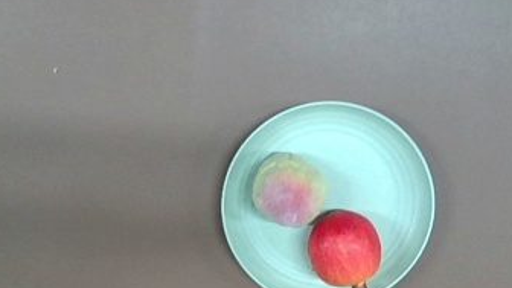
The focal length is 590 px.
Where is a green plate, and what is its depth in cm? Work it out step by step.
Location: (375, 169)
Endpoints: (221, 204), (433, 204)
Apparent span = 433 - 221 = 212 px
True span ≈ 22.7 cm
Depth = focal length × true span / apparent span = 590 × 22.7 / 212 = 63.2 cm
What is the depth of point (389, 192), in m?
0.64
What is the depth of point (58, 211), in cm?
66.9
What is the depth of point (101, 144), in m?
0.65
